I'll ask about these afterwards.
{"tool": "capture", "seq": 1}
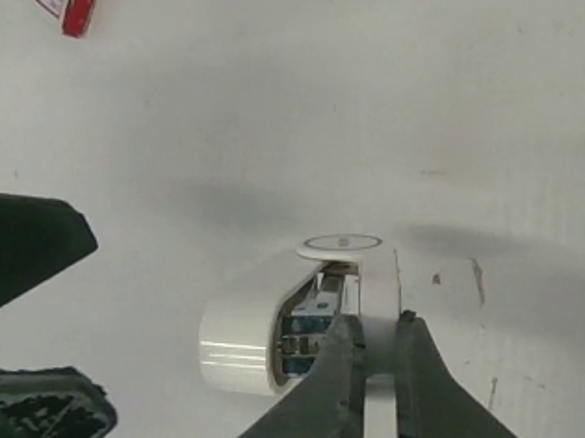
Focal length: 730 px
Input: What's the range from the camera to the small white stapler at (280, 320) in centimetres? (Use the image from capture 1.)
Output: Around 15.1 cm.
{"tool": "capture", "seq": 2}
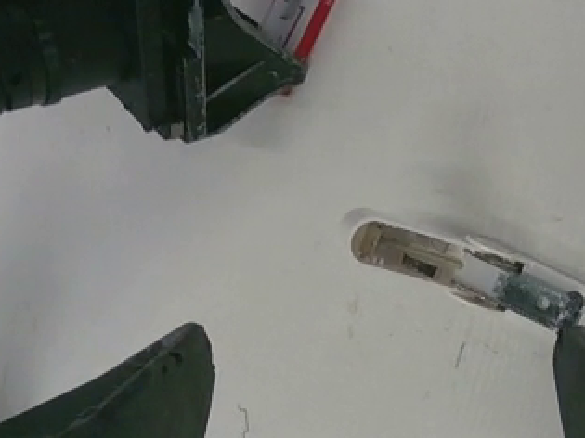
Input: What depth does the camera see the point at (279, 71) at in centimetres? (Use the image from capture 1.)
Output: Around 29.8 cm.
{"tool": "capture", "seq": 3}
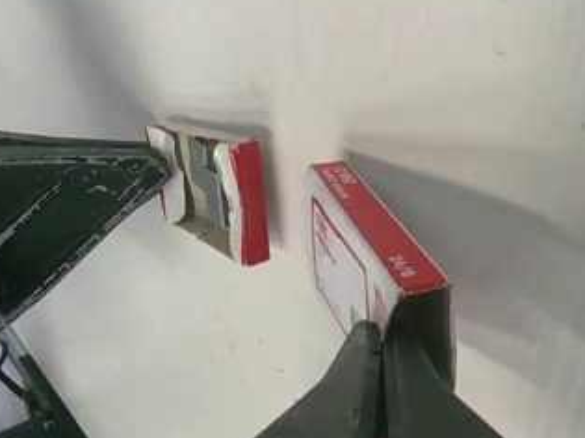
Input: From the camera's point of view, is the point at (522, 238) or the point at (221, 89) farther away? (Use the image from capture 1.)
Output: The point at (221, 89).
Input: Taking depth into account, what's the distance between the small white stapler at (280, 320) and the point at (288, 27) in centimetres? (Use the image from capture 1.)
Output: Around 17.4 cm.
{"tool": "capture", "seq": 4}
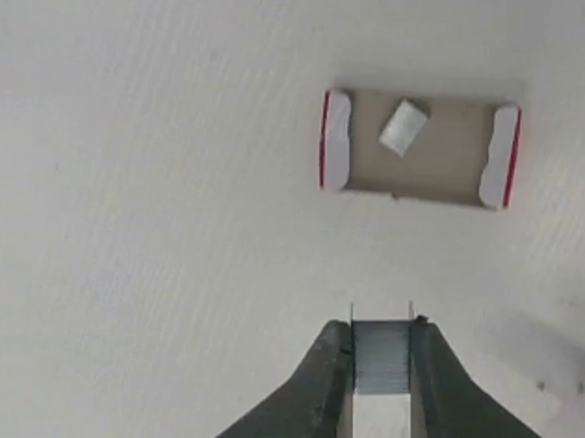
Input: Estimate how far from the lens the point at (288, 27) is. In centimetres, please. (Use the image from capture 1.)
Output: Around 29.5 cm.
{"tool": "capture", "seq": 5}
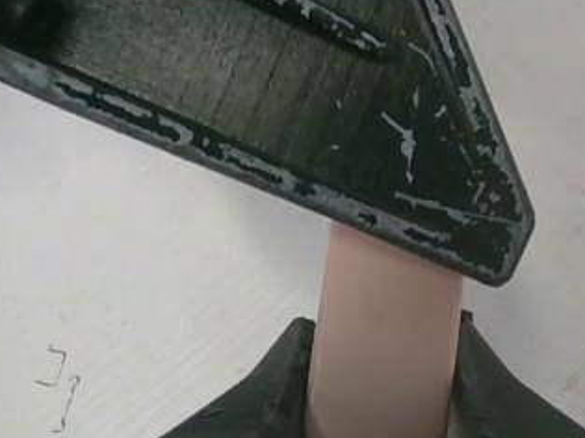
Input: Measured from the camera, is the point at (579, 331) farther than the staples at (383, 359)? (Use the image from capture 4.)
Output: Yes.
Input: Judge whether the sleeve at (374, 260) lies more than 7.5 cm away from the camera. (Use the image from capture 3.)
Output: Yes.
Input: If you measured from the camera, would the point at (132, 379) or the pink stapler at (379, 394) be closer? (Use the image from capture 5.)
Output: The pink stapler at (379, 394).
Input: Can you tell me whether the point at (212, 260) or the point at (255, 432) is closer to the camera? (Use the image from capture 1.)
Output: The point at (255, 432).
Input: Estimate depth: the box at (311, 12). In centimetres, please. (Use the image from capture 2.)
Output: Around 41.4 cm.
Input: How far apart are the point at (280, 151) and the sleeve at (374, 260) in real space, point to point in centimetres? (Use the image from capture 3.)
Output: Around 8.3 cm.
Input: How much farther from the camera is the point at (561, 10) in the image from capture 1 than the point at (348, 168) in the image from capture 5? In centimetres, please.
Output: 11.0 cm.
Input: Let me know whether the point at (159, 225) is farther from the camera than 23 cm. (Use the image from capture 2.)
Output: Yes.
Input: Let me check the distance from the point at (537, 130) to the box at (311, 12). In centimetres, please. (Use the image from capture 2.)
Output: Around 16.2 cm.
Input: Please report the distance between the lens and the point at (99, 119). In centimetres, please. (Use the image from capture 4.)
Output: Around 30.7 cm.
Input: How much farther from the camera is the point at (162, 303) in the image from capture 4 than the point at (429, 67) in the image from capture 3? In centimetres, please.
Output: 15.8 cm.
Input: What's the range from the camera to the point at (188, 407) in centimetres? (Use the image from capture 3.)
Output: Around 35.4 cm.
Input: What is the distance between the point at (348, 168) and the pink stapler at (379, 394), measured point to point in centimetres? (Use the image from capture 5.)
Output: Around 3.4 cm.
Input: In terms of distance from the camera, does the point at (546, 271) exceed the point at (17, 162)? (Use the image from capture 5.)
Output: No.
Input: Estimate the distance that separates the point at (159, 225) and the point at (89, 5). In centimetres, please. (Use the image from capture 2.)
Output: Around 19.5 cm.
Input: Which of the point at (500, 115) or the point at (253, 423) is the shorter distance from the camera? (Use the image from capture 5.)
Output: The point at (253, 423).
